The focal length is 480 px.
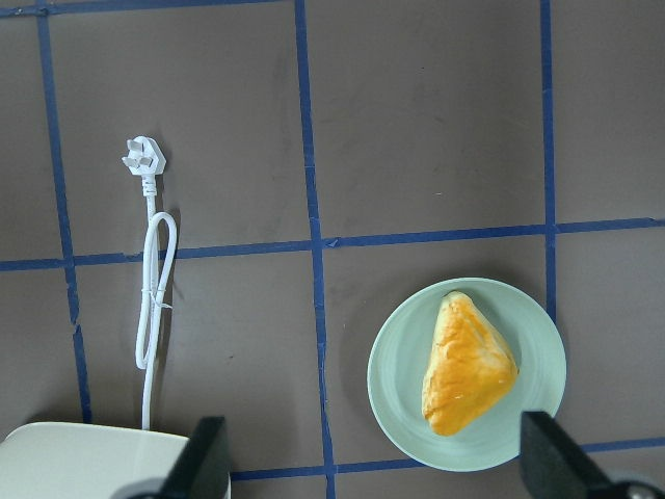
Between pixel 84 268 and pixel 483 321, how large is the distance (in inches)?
15.49

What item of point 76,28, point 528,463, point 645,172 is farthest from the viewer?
point 645,172

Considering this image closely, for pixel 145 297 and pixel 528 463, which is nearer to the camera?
pixel 528 463

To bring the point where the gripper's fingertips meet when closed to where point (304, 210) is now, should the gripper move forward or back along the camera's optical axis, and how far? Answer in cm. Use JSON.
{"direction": "forward", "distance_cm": 31.3}

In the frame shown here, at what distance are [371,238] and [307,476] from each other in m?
0.26

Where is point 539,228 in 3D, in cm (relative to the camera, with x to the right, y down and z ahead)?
(20.2, -1.8, 48.1)

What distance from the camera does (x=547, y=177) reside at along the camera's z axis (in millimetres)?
475

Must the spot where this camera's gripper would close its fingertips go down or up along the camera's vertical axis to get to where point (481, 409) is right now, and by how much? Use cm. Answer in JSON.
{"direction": "down", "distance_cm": 9.8}

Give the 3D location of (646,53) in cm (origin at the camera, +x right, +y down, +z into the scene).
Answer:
(30.0, -18.8, 46.4)

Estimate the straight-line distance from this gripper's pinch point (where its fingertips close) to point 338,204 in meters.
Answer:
0.33

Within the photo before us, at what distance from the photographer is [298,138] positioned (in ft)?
1.52

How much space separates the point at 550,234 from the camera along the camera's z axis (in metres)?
0.48

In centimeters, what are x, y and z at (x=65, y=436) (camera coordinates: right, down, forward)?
(-26.0, 18.1, 45.6)

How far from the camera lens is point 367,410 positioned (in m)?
0.50

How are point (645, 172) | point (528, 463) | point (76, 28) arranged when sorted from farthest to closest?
point (645, 172) → point (76, 28) → point (528, 463)

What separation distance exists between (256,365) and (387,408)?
0.14 meters

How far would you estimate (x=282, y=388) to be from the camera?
493 mm

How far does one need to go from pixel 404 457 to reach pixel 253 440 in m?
0.16

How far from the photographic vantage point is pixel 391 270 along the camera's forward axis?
0.48m

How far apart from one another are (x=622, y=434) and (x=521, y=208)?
27.0 cm

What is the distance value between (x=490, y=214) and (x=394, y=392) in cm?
20.4

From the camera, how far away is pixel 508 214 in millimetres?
479

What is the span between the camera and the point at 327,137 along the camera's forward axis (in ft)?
1.52

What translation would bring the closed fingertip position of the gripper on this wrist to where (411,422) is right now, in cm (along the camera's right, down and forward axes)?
(6.5, 12.1, 33.4)

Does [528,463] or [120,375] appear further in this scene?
[120,375]

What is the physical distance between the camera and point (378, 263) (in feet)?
1.58
